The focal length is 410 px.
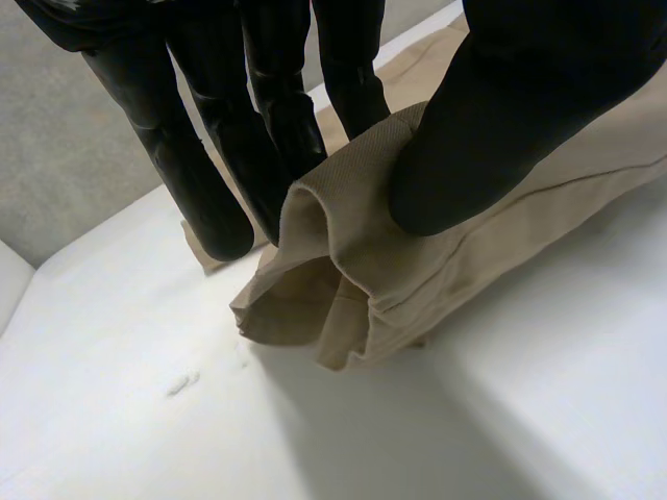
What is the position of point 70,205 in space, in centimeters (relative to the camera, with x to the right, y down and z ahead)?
(-46.8, -8.5, 72.0)

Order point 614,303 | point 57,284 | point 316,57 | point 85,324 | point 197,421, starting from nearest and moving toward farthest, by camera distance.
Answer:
point 614,303 → point 197,421 → point 85,324 → point 57,284 → point 316,57

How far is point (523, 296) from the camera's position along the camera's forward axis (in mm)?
219

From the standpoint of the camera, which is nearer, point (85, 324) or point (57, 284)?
point (85, 324)

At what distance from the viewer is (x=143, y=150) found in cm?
73.0

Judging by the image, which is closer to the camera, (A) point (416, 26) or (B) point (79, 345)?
(B) point (79, 345)

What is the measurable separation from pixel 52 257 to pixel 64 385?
0.469 metres

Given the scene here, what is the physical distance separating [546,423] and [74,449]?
30.2 cm

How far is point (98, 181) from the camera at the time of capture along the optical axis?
72.2cm

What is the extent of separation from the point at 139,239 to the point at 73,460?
14.06 inches

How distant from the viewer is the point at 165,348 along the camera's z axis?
1.082 feet

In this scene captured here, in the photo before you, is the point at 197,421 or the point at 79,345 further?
the point at 79,345

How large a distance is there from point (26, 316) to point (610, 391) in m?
0.659

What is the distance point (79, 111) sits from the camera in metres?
0.670

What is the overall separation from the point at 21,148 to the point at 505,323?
776mm

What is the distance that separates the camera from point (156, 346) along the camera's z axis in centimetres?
33.8

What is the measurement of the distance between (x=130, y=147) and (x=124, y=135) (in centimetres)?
2.1

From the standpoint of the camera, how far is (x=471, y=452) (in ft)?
0.569

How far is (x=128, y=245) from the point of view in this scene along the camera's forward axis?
57.5 centimetres

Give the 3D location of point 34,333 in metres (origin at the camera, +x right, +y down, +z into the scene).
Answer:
(-0.360, 0.097, 0.487)

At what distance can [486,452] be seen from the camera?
0.562 ft

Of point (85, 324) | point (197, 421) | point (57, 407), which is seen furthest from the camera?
point (85, 324)

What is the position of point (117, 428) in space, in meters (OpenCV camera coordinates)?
(-0.151, 0.122, 0.281)
